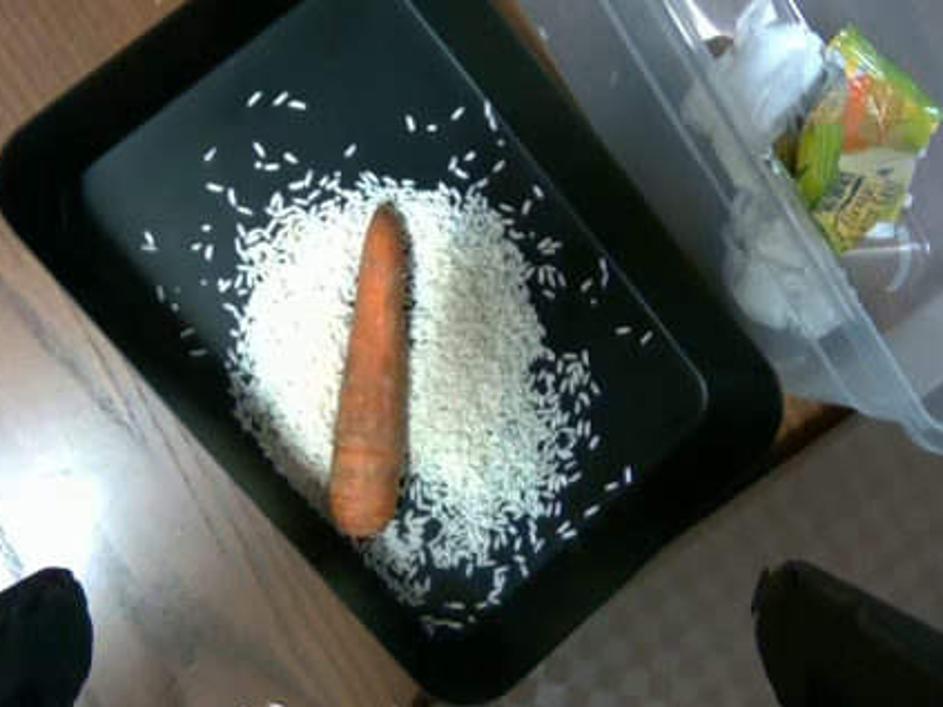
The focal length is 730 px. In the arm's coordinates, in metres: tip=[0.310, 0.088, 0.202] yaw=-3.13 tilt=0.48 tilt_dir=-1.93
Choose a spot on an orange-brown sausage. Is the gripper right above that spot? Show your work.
Orange-brown sausage: pixel (366, 371)
Spot straight below the gripper: (322, 425)
Offset right in the image ≈ 0.015 m
Offset up in the image ≈ 0.024 m
Image right, in the arm's axes = (cos(yaw), sin(yaw)) = (cos(-3.13), sin(-3.13)) = (-1.000, -0.012)
Image up, in the arm's axes = (-sin(yaw), cos(yaw)) = (0.012, -1.000)
Move = offset right × image right + offset up × image up = 0.015 × (-1.000, -0.012) + 0.024 × (0.012, -1.000) = (-0.015, -0.024) m
New position = tip + move = (0.310, 0.088) + (-0.015, -0.024) = (0.295, 0.064) m
Distance to move = √((-0.015)² + (-0.024)²) = 0.028 m
Lined up (within 0.02 m)? 0.028 ≥ 0.02, so no
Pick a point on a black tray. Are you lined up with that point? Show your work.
Black tray: pixel (56, 148)
Spot straight below the gripper: (322, 425)
Offset right in the image ≈ -0.098 m
Offset up in the image ≈ 0.104 m
Image right, in the arm's axes = (cos(yaw), sin(yaw)) = (cos(-3.13), sin(-3.13)) = (-1.000, -0.012)
Image up, in the arm's axes = (-sin(yaw), cos(yaw)) = (0.012, -1.000)
Move = offset right × image right + offset up × image up = -0.098 × (-1.000, -0.012) + 0.104 × (0.012, -1.000) = (0.099, -0.103) m
New position = tip + move = (0.310, 0.088) + (0.099, -0.103) = (0.409, -0.015) m
Distance to move = √(0.099² + (-0.103)²) = 0.143 m
Lined up (within 0.02 m)? 0.143 ≥ 0.02, so no
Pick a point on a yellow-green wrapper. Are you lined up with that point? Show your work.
Yellow-green wrapper: pixel (861, 137)
Spot straight below the gripper: (322, 425)
Offset right in the image ≈ 0.202 m
Offset up in the image ≈ 0.116 m
Image right, in the arm's axes = (cos(yaw), sin(yaw)) = (cos(-3.13), sin(-3.13)) = (-1.000, -0.012)
Image up, in the arm's axes = (-sin(yaw), cos(yaw)) = (0.012, -1.000)
Move = offset right × image right + offset up × image up = 0.202 × (-1.000, -0.012) + 0.116 × (0.012, -1.000) = (-0.201, -0.118) m
New position = tip + move = (0.310, 0.088) + (-0.201, -0.118) = (0.109, -0.030) m
Distance to move = √((-0.201)² + (-0.118)²) = 0.233 m
Lined up (within 0.02 m)? 0.233 ≥ 0.02, so no
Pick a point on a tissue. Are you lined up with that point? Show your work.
Tissue: pixel (770, 259)
Spot straight below the gripper: (322, 425)
Offset right in the image ≈ 0.160 m
Offset up in the image ≈ 0.066 m
Image right, in the arm's axes = (cos(yaw), sin(yaw)) = (cos(-3.13), sin(-3.13)) = (-1.000, -0.012)
Image up, in the arm's axes = (-sin(yaw), cos(yaw)) = (0.012, -1.000)
Move = offset right × image right + offset up × image up = 0.160 × (-1.000, -0.012) + 0.066 × (0.012, -1.000) = (-0.159, -0.068) m
New position = tip + move = (0.310, 0.088) + (-0.159, -0.068) = (0.151, 0.020) m
Distance to move = √((-0.159)² + (-0.068)²) = 0.173 m
Lined up (within 0.02 m)? 0.173 ≥ 0.02, so no
